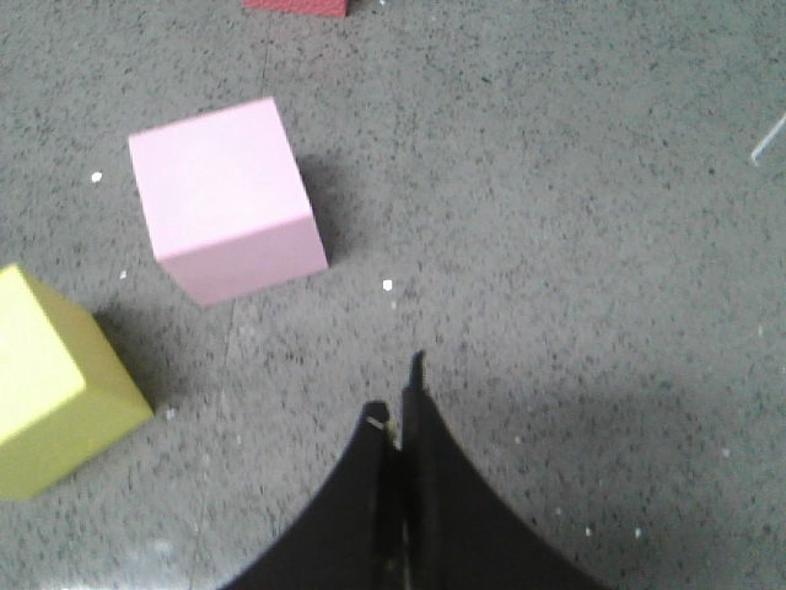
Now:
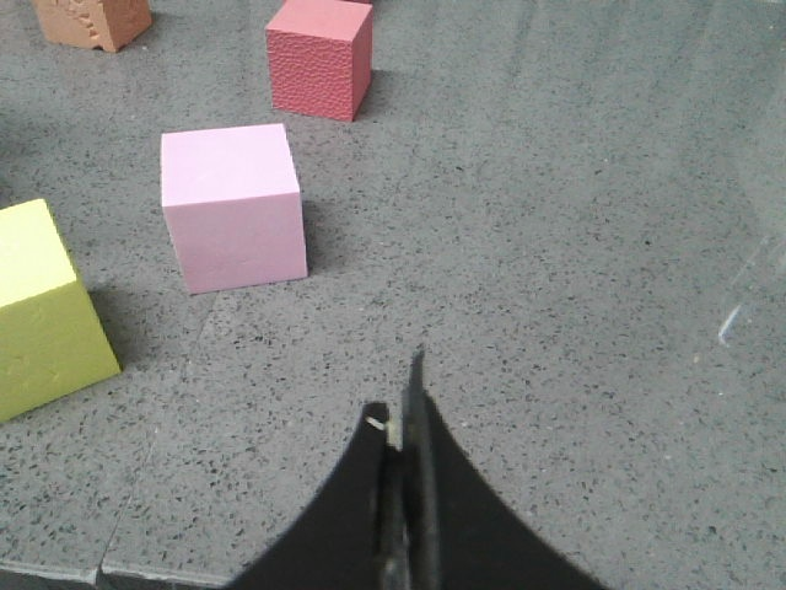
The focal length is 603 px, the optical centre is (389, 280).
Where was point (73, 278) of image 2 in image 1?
[79, 383]
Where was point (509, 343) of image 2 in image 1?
[558, 332]
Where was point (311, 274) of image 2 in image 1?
[332, 264]
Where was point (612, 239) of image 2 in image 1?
[670, 170]
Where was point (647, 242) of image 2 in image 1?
[711, 171]
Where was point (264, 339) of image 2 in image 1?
[295, 357]
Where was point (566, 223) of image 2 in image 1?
[617, 151]
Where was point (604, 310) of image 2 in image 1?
[661, 274]
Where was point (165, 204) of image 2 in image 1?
[159, 251]
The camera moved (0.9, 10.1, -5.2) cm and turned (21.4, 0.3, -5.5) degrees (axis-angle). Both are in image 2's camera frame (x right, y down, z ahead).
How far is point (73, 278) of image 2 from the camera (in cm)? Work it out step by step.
Same point in image 1: (79, 383)
Lens distortion: small
Corrected for the turn = (79, 383) rotated by (-21.4, -0.3, 5.5) degrees = (10, 606)
Disparity in y = 606 - 278 = 328 px
Pixels from centre = 606 - 280 = 326 px
Depth = (focal length * move down - pixels from centre * move ahead) / disparity = (603 * 10.1 - 326 * (-5.2)) / 328 = (6090.3 - (-1695.2)) / 328 = 7785.5 / 328 = 23.7 cm
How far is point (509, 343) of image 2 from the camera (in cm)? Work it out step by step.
Same point in image 1: (558, 332)
Lens distortion: small
Corrected for the turn = (558, 332) rotated by (-21.4, -0.3, 5.5) degrees = (556, 597)
Disparity in y = 597 - 343 = 254 px
Pixels from centre = 597 - 280 = 317 px
Depth = (focal length * move down - pixels from centre * move ahead) / disparity = (603 * 10.1 - 317 * (-5.2)) / 254 = (6090.3 - (-1648.4)) / 254 = 7738.7 / 254 = 30.5 cm
